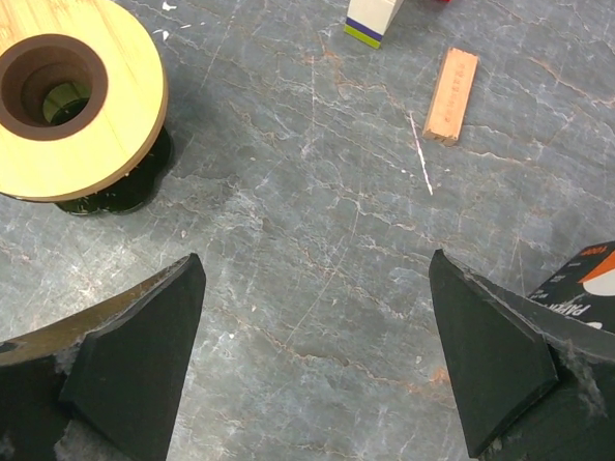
In reality, the small wooden block is 0.026 metres wide.
The small wooden block appears at a camera distance of 0.343 metres.
